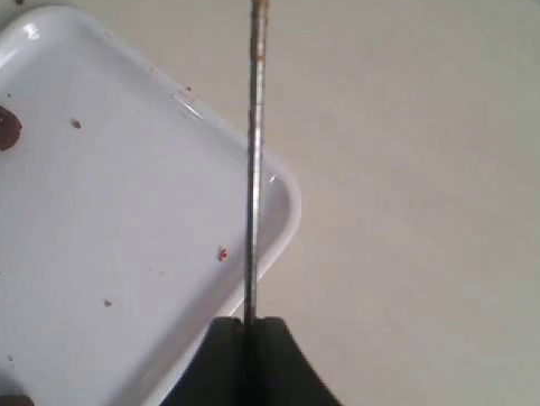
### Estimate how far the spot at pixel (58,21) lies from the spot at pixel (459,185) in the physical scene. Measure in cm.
approx 23.5 centimeters

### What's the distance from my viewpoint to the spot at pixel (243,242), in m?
Looks like 0.279 meters.

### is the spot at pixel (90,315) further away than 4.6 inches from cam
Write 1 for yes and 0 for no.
1

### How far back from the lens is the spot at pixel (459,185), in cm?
The camera is 29.1 centimeters from the spot at pixel (459,185).

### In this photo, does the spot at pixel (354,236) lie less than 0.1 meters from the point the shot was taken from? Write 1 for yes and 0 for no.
0

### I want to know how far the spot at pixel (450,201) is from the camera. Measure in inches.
11.4 inches.

